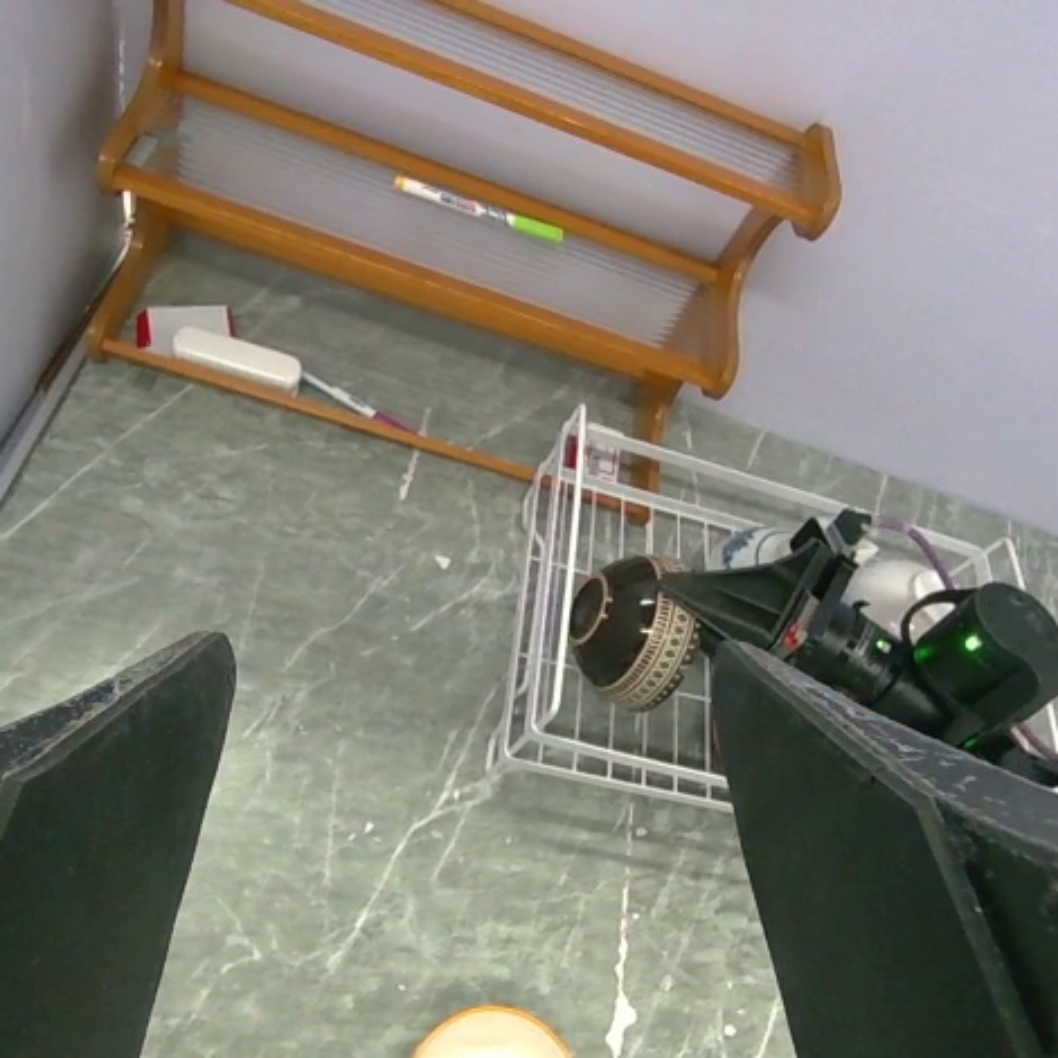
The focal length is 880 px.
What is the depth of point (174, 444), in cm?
70.2
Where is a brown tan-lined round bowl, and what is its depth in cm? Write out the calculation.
Pixel: (487, 1041)
Opposite edges: (422, 1043), (561, 1043)
Size in the image = 561 - 422 = 139 px
Actual size ≈ 8.4 cm
Depth = focal length · actual size / size in the image = 880 · 8.4 / 139 = 53.2 cm
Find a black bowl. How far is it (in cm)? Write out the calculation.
Pixel: (631, 640)
Opposite edges: (618, 562), (650, 707)
Size in the image = √((650 - 618)² + (707 - 562)²) = 148 px
Actual size ≈ 10.1 cm
Depth = focal length · actual size / size in the image = 880 · 10.1 / 148 = 60.1 cm
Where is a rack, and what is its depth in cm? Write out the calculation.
Pixel: (226, 147)
Opposite edges: (115, 129), (736, 308)
Size in the image = √((736 - 115)² + (308 - 129)²) = 646 px
Actual size ≈ 49.5 cm
Depth = focal length · actual size / size in the image = 880 · 49.5 / 646 = 67.4 cm
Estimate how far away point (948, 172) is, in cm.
66.1
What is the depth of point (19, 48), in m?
0.52
